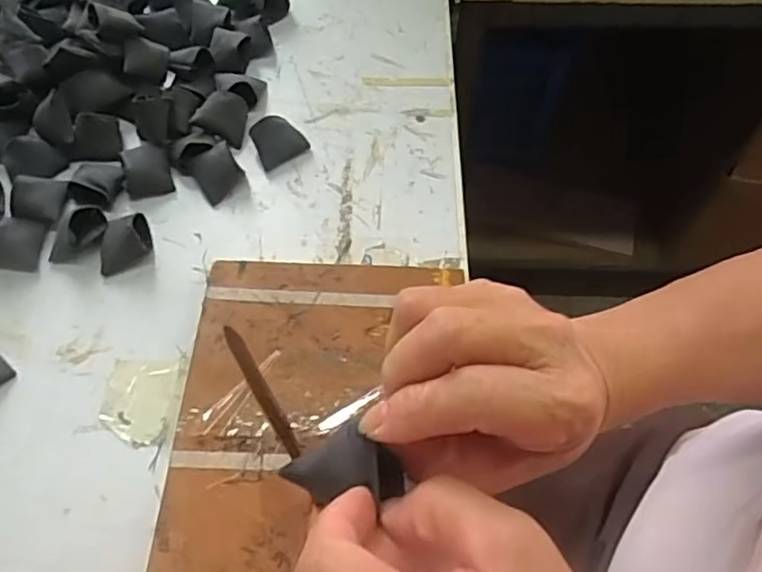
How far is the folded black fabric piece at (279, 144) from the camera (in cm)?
51.6
